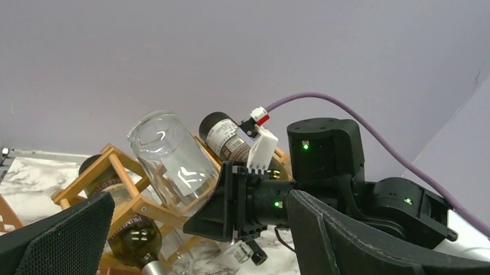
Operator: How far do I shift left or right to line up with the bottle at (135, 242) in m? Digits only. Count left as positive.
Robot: 0.103
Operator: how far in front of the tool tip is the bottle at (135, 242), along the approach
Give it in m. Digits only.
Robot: 0.106
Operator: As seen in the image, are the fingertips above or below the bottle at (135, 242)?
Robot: above
